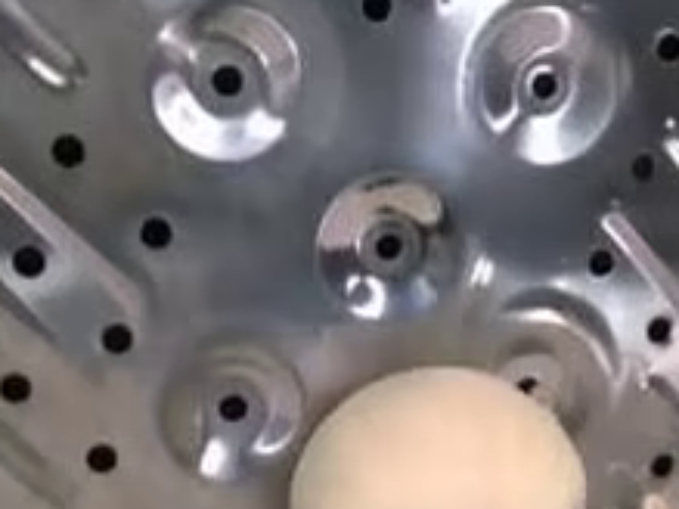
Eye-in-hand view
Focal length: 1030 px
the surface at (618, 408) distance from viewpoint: 25.6 centimetres
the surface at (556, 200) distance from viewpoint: 24.2 centimetres
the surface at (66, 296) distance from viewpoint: 22.5 centimetres
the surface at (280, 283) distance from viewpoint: 23.3 centimetres
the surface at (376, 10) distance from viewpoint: 22.7 centimetres
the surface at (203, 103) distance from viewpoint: 22.3 centimetres
